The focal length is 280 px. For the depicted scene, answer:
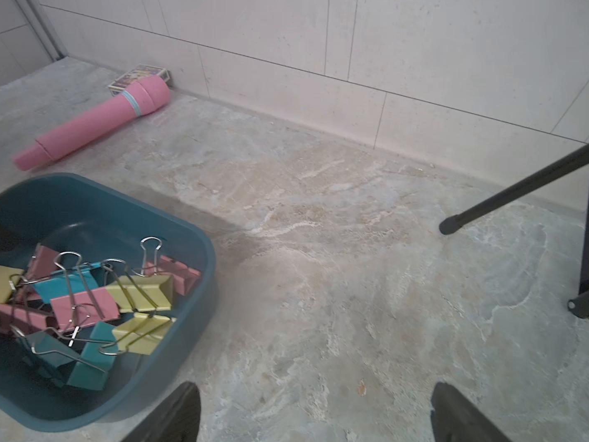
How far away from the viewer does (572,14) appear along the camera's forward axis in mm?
266

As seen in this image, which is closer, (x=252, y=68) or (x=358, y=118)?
(x=358, y=118)

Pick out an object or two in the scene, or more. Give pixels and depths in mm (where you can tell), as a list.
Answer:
- small printed card box (136, 75)
- long pink stick (97, 123): 461 mm

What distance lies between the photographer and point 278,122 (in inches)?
19.41

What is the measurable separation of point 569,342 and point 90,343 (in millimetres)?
447

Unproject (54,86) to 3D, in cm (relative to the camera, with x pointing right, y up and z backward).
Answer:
(-46.1, 24.2, -59.3)

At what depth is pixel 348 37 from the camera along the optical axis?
39.0 centimetres

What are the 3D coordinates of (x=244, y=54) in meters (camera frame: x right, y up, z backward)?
(-0.081, 0.258, -0.489)

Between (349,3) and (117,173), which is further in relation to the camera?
(117,173)

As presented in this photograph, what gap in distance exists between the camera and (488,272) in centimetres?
30.1

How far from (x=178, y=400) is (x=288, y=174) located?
351 millimetres

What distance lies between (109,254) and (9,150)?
294 millimetres

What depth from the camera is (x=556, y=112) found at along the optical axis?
1.043ft

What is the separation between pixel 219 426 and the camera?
0.228 meters

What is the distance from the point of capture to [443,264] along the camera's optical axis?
0.310m

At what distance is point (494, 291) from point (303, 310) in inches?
8.26

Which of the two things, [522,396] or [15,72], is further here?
[15,72]

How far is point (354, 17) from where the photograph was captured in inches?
14.59
